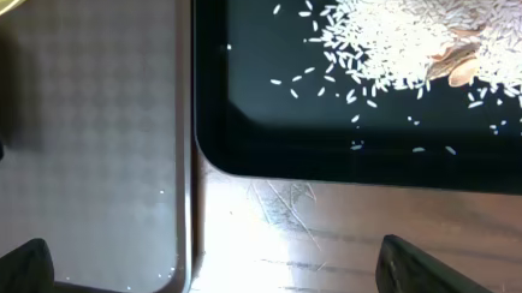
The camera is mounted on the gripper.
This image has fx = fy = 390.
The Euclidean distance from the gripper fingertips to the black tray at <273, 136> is six inches.
